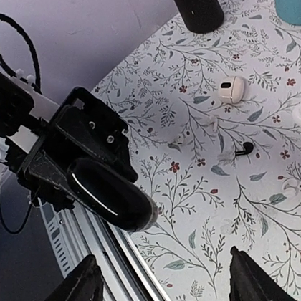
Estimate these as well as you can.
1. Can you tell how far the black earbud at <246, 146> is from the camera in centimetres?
34.9 centimetres
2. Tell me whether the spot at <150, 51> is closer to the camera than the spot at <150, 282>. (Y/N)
N
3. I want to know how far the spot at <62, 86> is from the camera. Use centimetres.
65.2 centimetres
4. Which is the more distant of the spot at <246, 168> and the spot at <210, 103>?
The spot at <210, 103>
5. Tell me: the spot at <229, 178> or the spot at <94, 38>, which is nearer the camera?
The spot at <229, 178>
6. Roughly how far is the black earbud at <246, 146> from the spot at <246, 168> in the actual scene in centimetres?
3.3 centimetres
